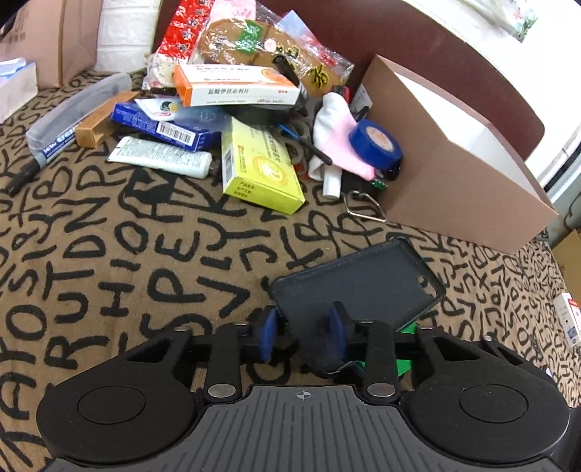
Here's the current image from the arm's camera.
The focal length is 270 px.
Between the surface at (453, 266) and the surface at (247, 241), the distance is 24.2 cm.
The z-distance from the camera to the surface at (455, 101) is 40.9 cm.
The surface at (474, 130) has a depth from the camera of 45.3 cm.
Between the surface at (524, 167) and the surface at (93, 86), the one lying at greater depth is the surface at (524, 167).
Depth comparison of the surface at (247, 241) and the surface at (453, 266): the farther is the surface at (453, 266).
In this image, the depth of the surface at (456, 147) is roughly 20.4 cm.
